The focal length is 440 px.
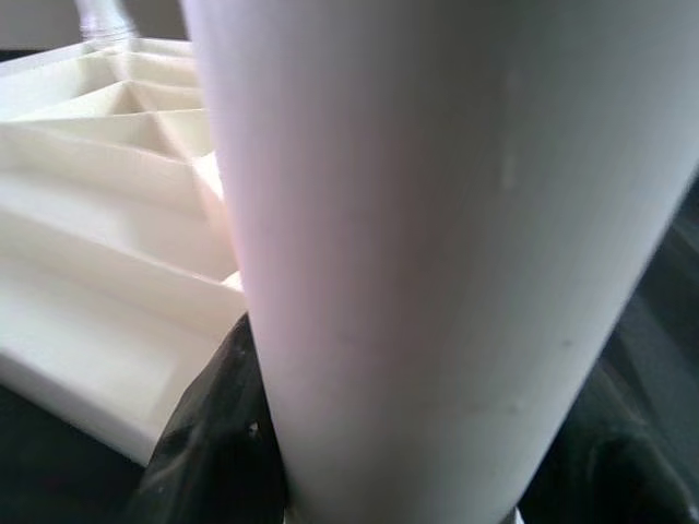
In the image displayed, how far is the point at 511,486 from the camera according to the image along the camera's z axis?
5.9 centimetres

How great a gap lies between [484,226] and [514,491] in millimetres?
39

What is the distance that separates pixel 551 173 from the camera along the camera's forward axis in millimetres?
44

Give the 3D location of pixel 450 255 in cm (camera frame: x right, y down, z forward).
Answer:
(1.1, 0.0, 4.9)

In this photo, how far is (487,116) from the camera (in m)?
0.041

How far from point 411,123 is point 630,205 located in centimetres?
2.6

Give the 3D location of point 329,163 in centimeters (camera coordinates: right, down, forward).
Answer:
(-0.2, -1.0, 4.6)

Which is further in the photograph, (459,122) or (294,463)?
(294,463)

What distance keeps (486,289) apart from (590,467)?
0.028 metres

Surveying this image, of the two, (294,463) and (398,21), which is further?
(294,463)

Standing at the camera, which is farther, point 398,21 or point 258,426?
point 258,426

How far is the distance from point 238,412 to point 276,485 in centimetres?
1.3

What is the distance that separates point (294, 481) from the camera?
0.211 ft

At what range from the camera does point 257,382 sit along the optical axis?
64mm

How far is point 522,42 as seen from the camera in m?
0.038

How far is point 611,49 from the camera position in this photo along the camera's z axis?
0.039 meters

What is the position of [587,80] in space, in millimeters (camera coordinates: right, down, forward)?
(22, -16, 40)

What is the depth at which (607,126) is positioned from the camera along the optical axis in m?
0.043

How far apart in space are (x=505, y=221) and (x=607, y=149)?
0.039ft

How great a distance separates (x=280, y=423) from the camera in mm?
61

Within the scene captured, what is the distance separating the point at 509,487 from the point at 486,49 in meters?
0.054
